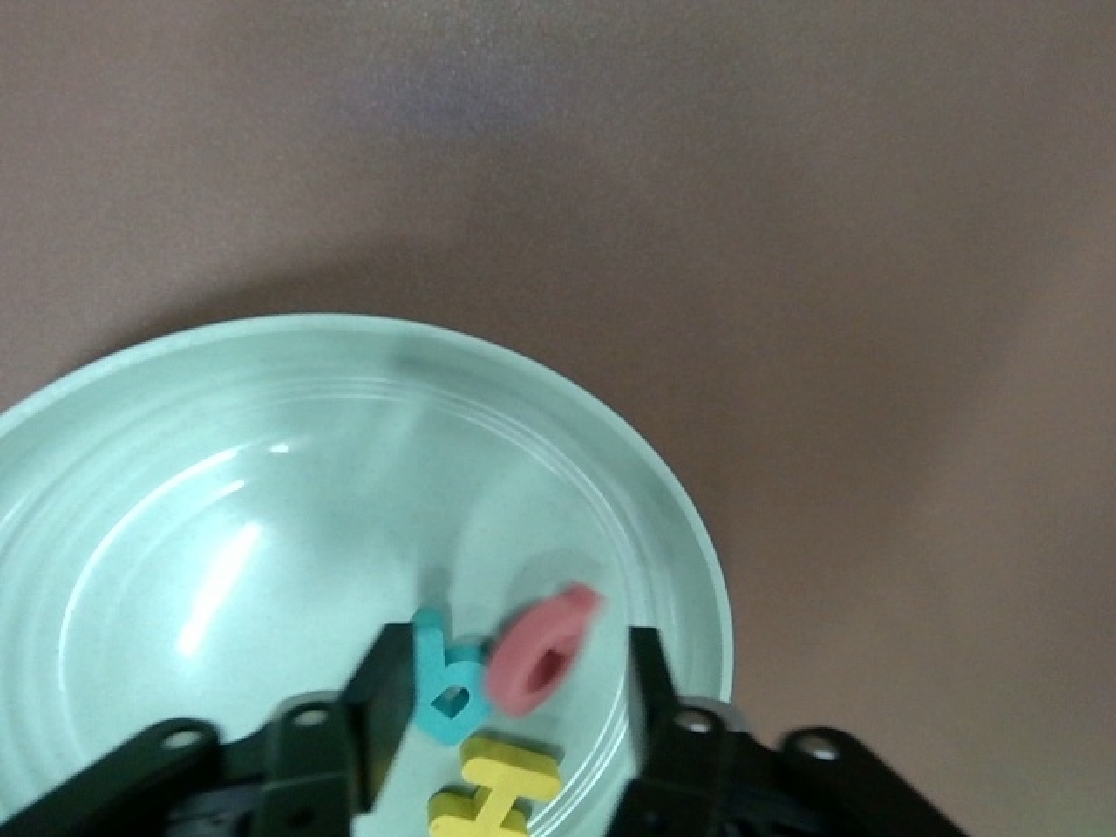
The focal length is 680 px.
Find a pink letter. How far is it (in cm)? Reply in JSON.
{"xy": [546, 646], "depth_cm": 17.4}
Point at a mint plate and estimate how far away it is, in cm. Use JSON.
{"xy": [210, 506], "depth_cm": 16.2}
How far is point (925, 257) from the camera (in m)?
0.196
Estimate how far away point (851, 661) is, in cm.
22.7
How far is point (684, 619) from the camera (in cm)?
18.6
